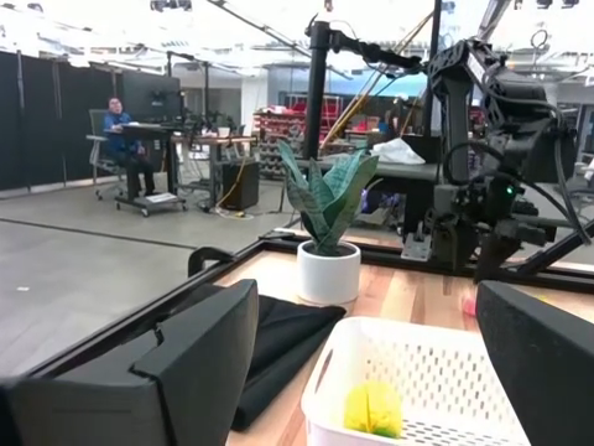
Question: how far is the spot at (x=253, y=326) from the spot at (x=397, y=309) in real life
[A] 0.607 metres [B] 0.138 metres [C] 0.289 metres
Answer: [A] 0.607 metres

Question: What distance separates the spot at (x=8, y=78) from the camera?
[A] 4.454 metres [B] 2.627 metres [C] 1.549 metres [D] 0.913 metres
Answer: [A] 4.454 metres

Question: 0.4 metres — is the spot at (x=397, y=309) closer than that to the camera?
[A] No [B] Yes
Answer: [A] No

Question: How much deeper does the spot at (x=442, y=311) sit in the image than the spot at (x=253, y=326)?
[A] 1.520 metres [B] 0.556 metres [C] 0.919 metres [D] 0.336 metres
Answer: [B] 0.556 metres

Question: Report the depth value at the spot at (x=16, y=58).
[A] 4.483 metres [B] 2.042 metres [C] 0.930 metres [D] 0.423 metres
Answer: [A] 4.483 metres

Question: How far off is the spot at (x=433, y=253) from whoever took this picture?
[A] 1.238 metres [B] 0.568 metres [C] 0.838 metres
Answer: [C] 0.838 metres

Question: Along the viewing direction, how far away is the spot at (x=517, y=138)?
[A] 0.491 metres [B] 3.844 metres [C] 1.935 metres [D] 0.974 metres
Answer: [A] 0.491 metres

